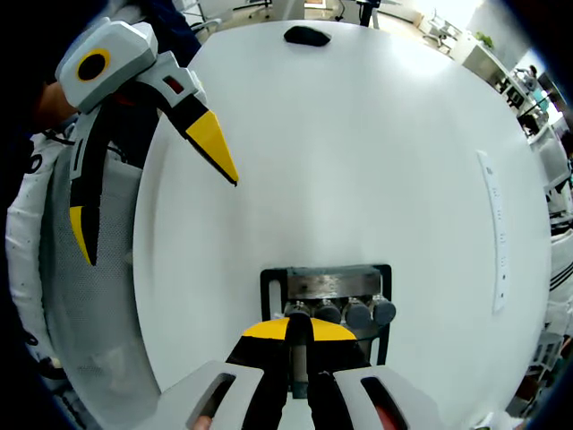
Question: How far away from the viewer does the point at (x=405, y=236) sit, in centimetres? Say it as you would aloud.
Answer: Nineteen centimetres

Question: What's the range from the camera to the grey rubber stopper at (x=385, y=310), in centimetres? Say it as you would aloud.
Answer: Twelve centimetres

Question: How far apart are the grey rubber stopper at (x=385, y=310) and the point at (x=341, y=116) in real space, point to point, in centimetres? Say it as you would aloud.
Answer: Twenty-three centimetres

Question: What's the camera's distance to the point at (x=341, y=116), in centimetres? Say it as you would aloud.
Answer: Twenty-two centimetres

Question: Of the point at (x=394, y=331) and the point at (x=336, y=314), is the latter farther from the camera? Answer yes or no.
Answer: No

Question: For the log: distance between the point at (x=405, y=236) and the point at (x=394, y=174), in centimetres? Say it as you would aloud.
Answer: Eight centimetres

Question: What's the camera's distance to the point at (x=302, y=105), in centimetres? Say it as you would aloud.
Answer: Twenty-two centimetres

